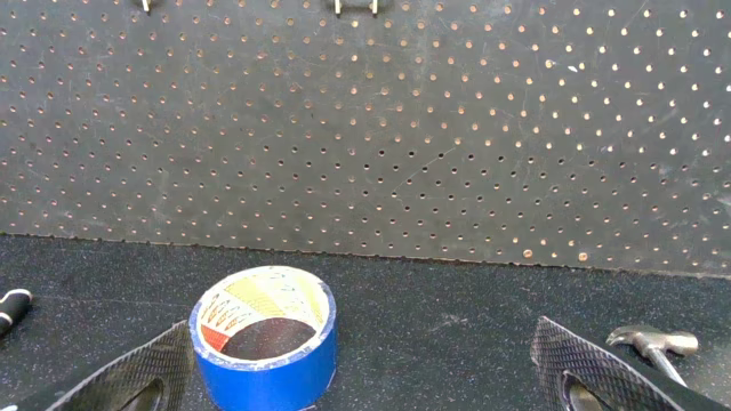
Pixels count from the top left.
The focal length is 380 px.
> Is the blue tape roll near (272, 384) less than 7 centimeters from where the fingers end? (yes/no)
no
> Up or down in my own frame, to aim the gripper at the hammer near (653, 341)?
down
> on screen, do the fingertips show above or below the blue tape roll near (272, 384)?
above
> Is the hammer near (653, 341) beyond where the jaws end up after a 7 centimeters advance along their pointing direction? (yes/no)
yes
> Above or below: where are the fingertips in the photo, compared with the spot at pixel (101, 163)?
below
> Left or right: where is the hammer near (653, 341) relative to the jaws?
right
